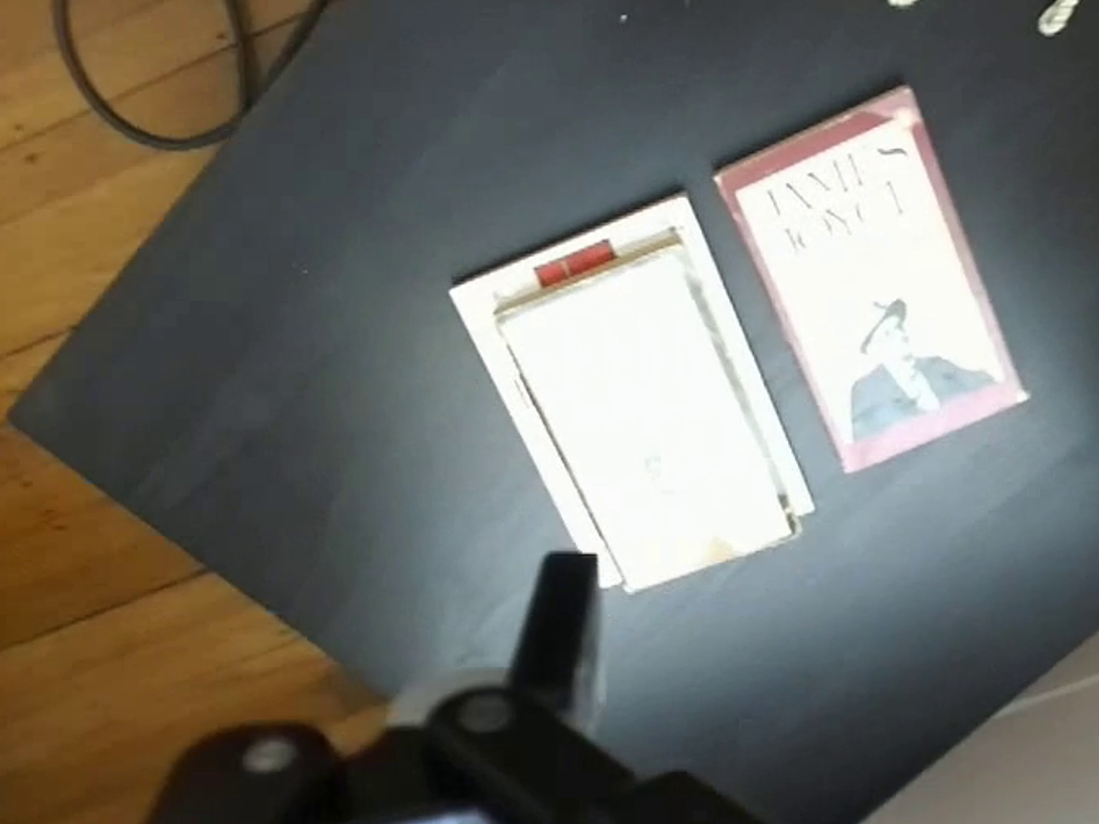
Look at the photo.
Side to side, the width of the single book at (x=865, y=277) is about 106 millimetres.
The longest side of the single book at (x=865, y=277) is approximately 184 millimetres.
